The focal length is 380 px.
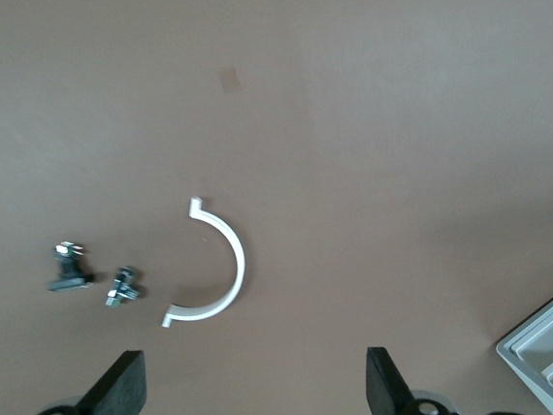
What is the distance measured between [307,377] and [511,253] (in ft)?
1.192

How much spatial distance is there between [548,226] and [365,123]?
31.6 cm

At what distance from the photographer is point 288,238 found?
0.541 m

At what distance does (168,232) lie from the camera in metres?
0.537

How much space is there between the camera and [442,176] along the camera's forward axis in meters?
0.530

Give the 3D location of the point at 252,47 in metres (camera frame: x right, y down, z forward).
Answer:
(-0.031, -0.210, 0.495)

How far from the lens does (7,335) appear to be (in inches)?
22.02

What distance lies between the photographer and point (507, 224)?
0.543 m

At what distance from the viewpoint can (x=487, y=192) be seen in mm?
534

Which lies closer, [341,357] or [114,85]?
[114,85]

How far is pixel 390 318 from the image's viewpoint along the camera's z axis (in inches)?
22.27

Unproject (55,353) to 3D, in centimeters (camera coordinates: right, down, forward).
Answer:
(-33.5, 22.2, 56.6)

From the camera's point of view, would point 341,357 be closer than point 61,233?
No

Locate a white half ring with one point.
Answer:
(239, 267)

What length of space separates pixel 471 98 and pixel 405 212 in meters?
0.180

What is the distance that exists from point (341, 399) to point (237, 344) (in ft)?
0.623

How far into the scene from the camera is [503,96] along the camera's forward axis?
20.13 inches

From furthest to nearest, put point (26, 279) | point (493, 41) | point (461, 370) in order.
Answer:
point (461, 370) > point (26, 279) > point (493, 41)
